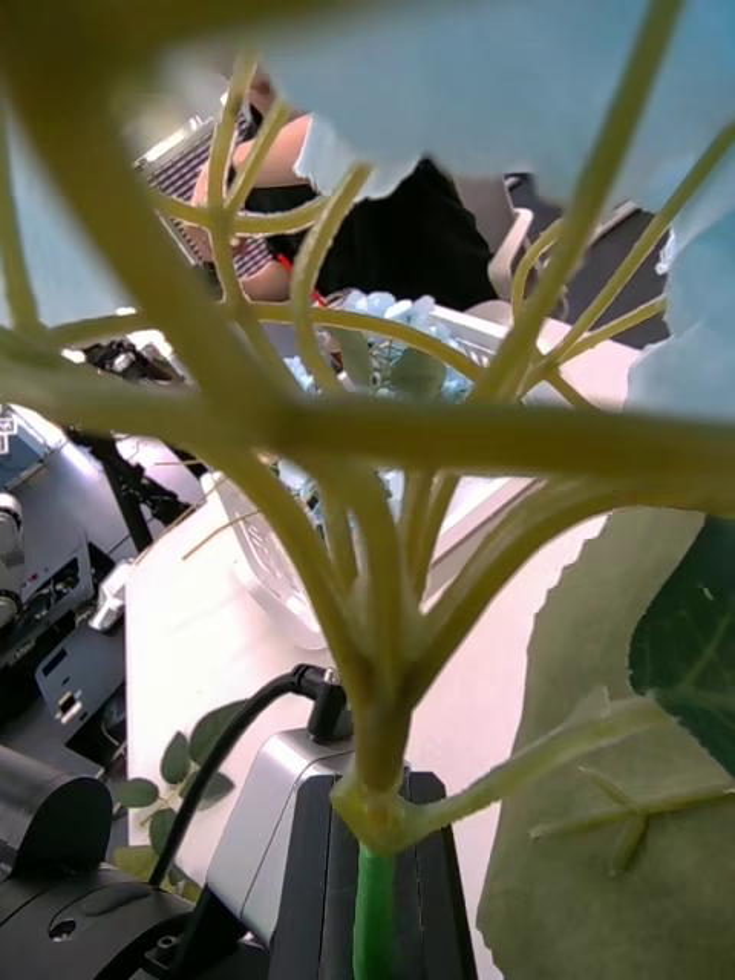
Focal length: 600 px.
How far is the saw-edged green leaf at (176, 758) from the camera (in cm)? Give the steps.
Real size: about 5.3 cm
Endpoints: (176, 734), (176, 784)
Size in the image = 784 - 734 = 50 px
Depth = focal length * real size / size in the image = 600 * 5.3 / 50 = 63.6 cm
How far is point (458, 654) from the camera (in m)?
0.526
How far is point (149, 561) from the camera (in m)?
0.941
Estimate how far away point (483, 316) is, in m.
0.938
